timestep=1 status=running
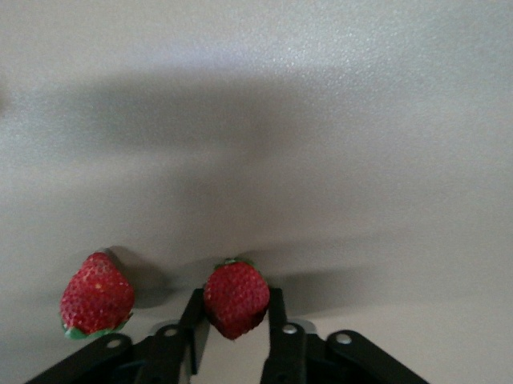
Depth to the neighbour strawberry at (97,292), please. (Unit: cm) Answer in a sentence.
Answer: The neighbour strawberry at (97,292) appears at a camera distance of 14cm.
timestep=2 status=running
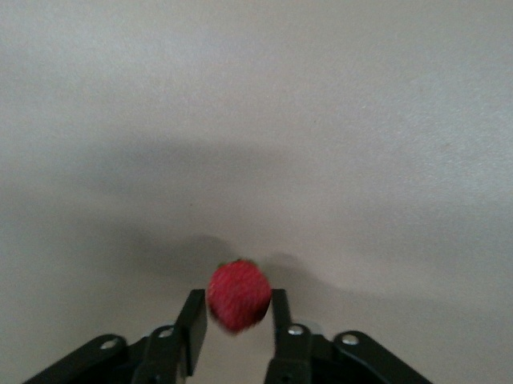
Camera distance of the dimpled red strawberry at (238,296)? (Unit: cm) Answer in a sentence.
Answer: Looking through the camera, the dimpled red strawberry at (238,296) is about 14cm away.
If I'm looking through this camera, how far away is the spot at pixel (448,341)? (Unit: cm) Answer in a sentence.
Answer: The spot at pixel (448,341) lies at roughly 18cm from the camera.
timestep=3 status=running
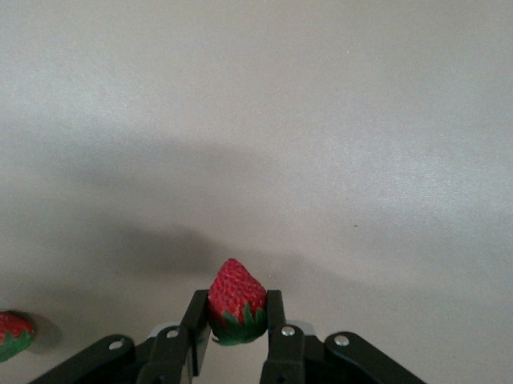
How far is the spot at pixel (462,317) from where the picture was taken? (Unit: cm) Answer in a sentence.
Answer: The z-distance from the camera to the spot at pixel (462,317) is 22cm.
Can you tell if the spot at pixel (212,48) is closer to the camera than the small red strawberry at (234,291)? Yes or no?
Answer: no
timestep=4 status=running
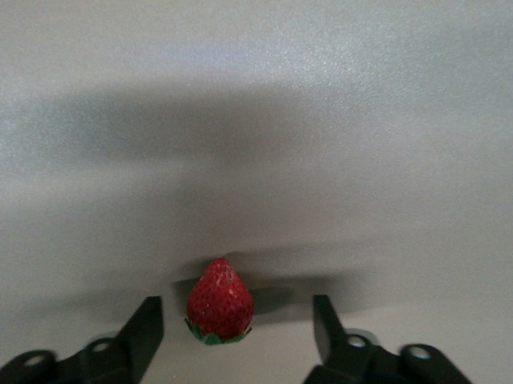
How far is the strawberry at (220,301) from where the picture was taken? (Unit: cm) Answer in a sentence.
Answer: The strawberry at (220,301) lies at roughly 14cm from the camera.
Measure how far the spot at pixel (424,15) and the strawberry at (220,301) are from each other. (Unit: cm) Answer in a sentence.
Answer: Going straight from the spot at pixel (424,15) to the strawberry at (220,301) covers 15cm.
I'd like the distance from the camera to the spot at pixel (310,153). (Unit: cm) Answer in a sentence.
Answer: By my estimate, the spot at pixel (310,153) is 14cm from the camera.
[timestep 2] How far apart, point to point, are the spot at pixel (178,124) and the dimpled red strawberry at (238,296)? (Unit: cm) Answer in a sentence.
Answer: The straight-line distance between the spot at pixel (178,124) and the dimpled red strawberry at (238,296) is 11cm.
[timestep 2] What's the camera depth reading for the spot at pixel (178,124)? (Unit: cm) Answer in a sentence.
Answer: Looking through the camera, the spot at pixel (178,124) is about 19cm away.
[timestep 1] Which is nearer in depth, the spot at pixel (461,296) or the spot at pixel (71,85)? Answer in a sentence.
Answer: From the camera's viewpoint, the closer of the spot at pixel (461,296) and the spot at pixel (71,85) is the spot at pixel (71,85).
